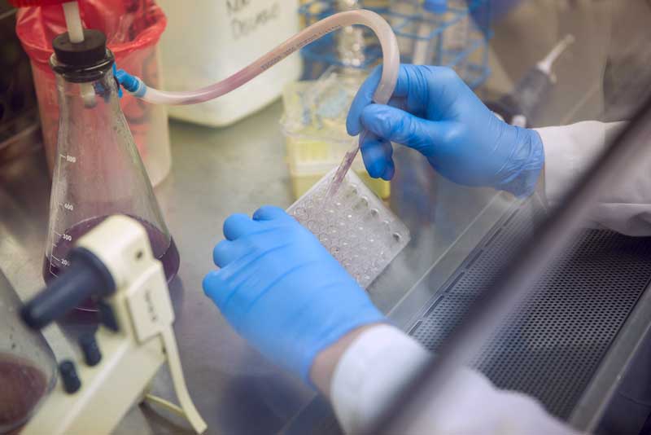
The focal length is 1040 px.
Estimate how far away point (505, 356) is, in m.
0.83
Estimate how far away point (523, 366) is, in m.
0.83
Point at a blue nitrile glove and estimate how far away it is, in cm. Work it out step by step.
Position in the image: (445, 132)
Edges: (354, 99), (541, 168)
Size in pixels = sqrt((541 - 354)^2 + (168 - 99)^2) = 199 px
Actual size ≈ 18.2 cm
Depth = focal length * actual size / size in pixels = 1040 * 18.2 / 199 = 95.1 cm
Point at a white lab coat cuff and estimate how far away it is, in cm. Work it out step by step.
Position in the image: (569, 154)
Edges: (547, 199), (590, 120)
Size in pixels = sqrt((590 - 547)^2 + (199 - 120)^2) = 90 px
Actual size ≈ 8.2 cm
Depth = focal length * actual size / size in pixels = 1040 * 8.2 / 90 = 94.8 cm
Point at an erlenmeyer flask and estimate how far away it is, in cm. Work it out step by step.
Position in the image: (97, 156)
Edges: (85, 32), (168, 279)
Size in pixels = sqrt((168 - 85)^2 + (279 - 32)^2) = 261 px
Actual size ≈ 22.2 cm
Depth = focal length * actual size / size in pixels = 1040 * 22.2 / 261 = 88.5 cm
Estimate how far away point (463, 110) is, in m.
0.95
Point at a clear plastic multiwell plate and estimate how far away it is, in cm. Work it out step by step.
Position in the image: (352, 226)
Edges: (310, 189), (391, 259)
Size in pixels = sqrt((391 - 310)^2 + (259 - 189)^2) = 107 px
Actual size ≈ 9.7 cm
Depth = focal length * actual size / size in pixels = 1040 * 9.7 / 107 = 94.3 cm
